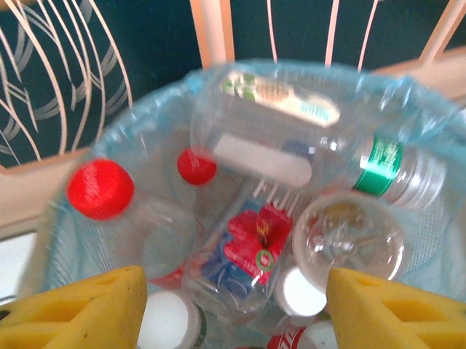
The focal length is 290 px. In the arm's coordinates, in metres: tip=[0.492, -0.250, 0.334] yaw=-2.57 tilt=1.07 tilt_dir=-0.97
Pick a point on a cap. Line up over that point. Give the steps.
Cap: at (100, 187)
Going straight down, the gripper lands at: (243, 323)
Offset right in the image ≈ -0.066 m
Offset up in the image ≈ 0.049 m
Image right, in the arm's axes = (cos(yaw), sin(yaw)) = (cos(-2.57), sin(-2.57)) = (-0.841, -0.541)
Image up, in the arm's axes = (-sin(yaw), cos(yaw)) = (0.541, -0.841)
Move = offset right × image right + offset up × image up = -0.066 × (-0.841, -0.541) + 0.049 × (0.541, -0.841) = (0.082, -0.006) m
Goal = tip + move = (0.492, -0.250) + (0.082, -0.006) = (0.574, -0.256) m
Distance to move = √(0.082² + (-0.006)²) = 0.082 m
Lined up already (within 0.02 m)? 0.082 ≥ 0.02, so no
